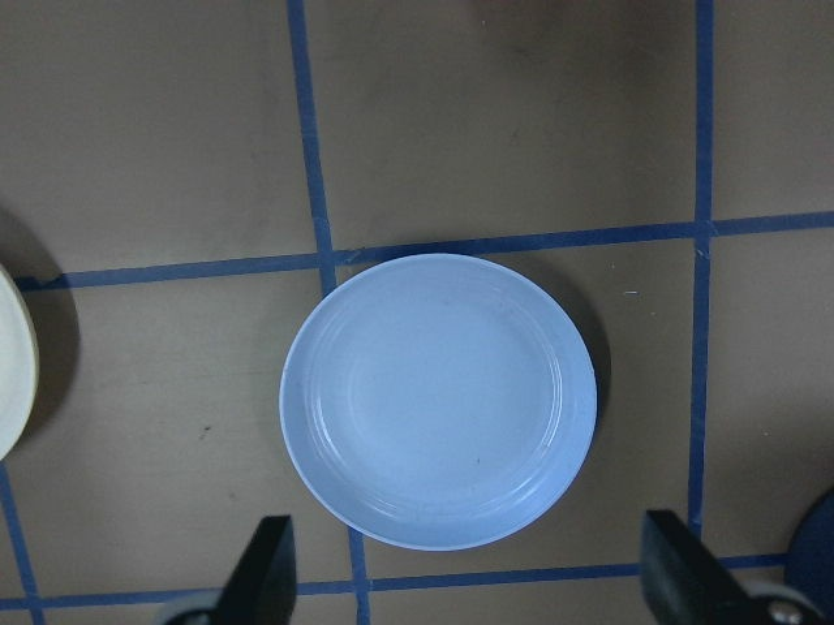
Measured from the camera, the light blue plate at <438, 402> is 41 cm away.
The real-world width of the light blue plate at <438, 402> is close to 20 cm.
